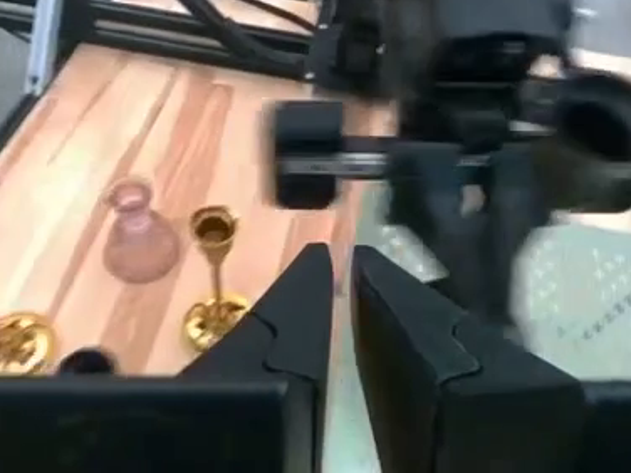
Along the approach direction, how far must the gripper still advance to reach the shiny gold holder located at x=14, y=348? I need it in centimetres. 26.2 centimetres
The gripper should point straight at the shiny gold holder located at x=14, y=348. How far must it move in each in-plane direction? I need it in centimetres. left by 23.2 centimetres and down by 22.7 centimetres
